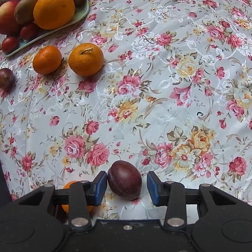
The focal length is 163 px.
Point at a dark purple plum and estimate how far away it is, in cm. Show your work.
Pixel: (125, 179)
Edge pixels: (108, 169), (141, 190)
Size in pixels = sqrt((141 - 108)**2 + (190 - 169)**2) = 39 px
Actual size ~ 3.3 cm
Depth = focal length * actual size / size in pixels = 163 * 3.3 / 39 = 13.8 cm
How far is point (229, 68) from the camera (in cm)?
16.8
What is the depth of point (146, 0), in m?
0.194
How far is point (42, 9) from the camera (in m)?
0.152
